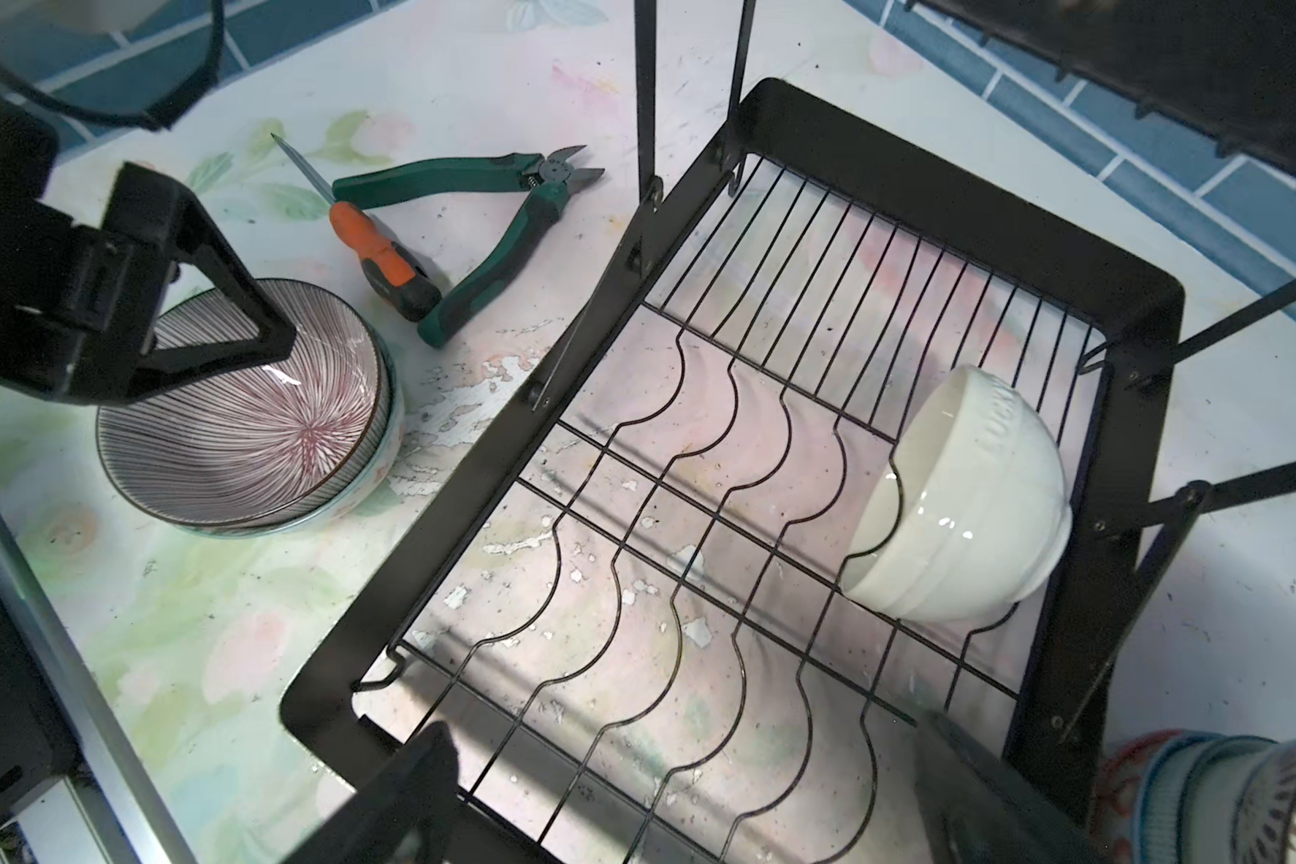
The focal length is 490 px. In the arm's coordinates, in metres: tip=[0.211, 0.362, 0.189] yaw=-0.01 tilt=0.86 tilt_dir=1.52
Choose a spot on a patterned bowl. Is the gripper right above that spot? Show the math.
Patterned bowl: at (1256, 804)
Where the gripper would land: (660, 704)
Gap right in the image ≈ 0.180 m
Gap up in the image ≈ -0.024 m
Image right, in the arm's axes = (cos(yaw), sin(yaw)) = (cos(-0.01), sin(-0.01)) = (1.000, -0.010)
Image up, in the arm's axes = (-sin(yaw), cos(yaw)) = (0.010, 1.000)
Move = gap right * image right + gap up * image up = 0.180 * (1.000, -0.010) + (-0.024) * (0.010, 1.000) = (0.180, -0.026) m
Goal = tip + move = (0.211, 0.362) + (0.180, -0.026) = (0.391, 0.336) m
Length of the move = sqrt(0.180^2 + (-0.026)^2) = 0.182 m
Lined up (within 0.02 m)? 0.182 >= 0.02, so no
